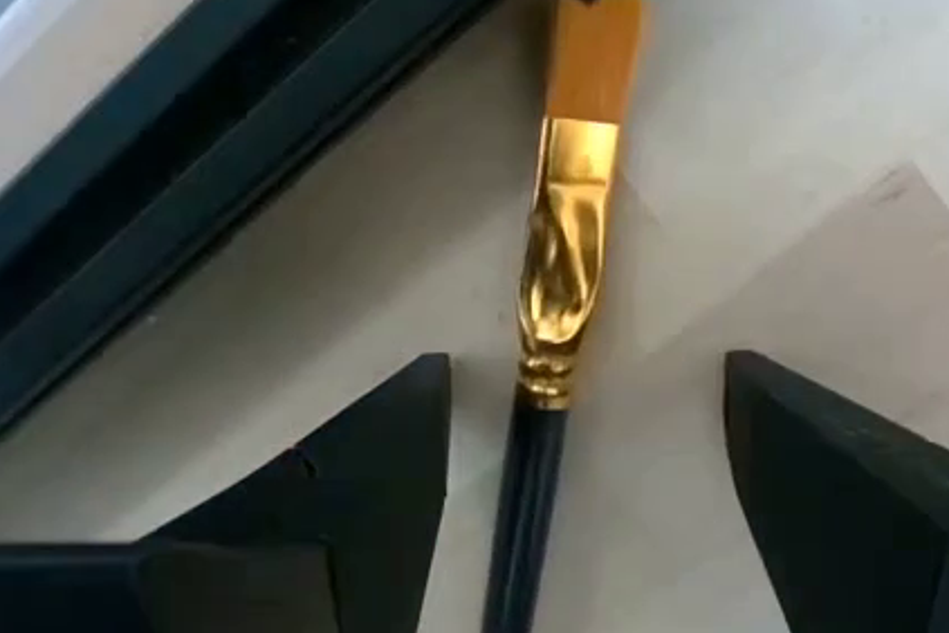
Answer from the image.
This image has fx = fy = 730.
Work out how far the black frame rail at (220, 135) is from the camera's viewpoint.
Around 8.7cm

Work out how far the brush at (568, 252) is from the camera's viewpoint.
Around 9.9cm

For alignment with the black frame rail at (220, 135), how should the TCP move across and up or down in its own frame?
Left by 4.8cm, then up by 4.0cm

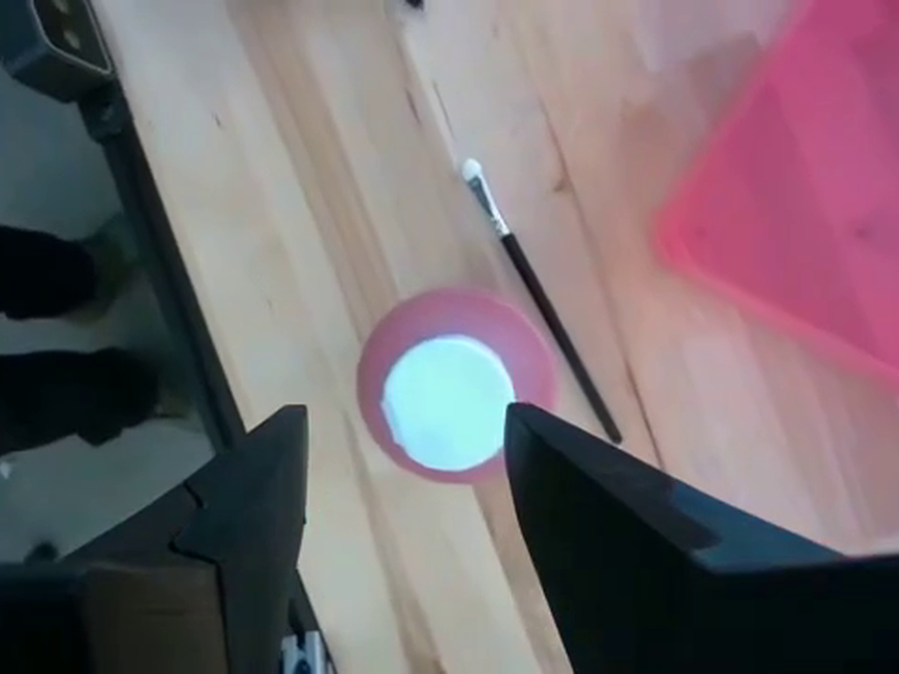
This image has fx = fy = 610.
Work out how far the pink paint bottle at (450, 388) is from the camera's viewpoint.
Around 12.8cm

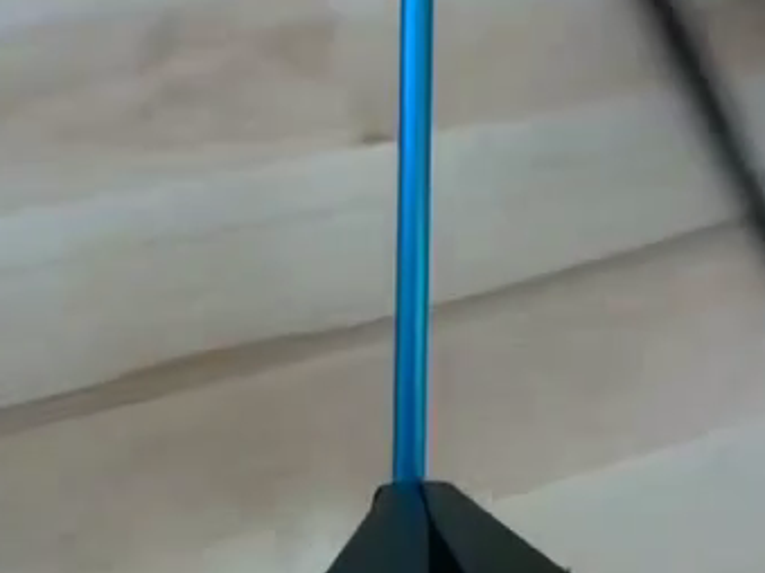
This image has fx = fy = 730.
Work out how far the blue-handled paintbrush at (411, 219) is from the camera's viewpoint.
Around 10.2cm

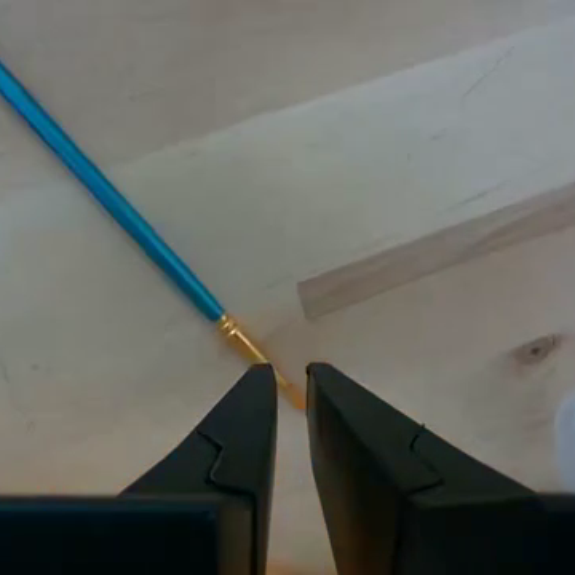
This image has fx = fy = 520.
Work out how far the blue paintbrush at (75, 155) is from the camera's viewpoint.
Around 12.2cm

